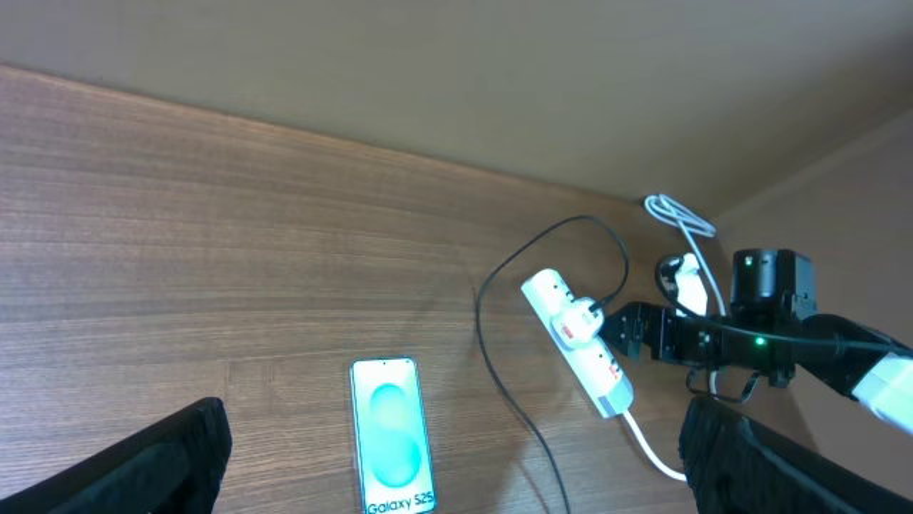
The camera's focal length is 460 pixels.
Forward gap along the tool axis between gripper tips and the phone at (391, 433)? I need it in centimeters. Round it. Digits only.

25

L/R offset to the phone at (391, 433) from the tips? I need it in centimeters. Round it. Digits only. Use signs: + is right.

-6

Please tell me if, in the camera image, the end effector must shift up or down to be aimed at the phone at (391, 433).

down

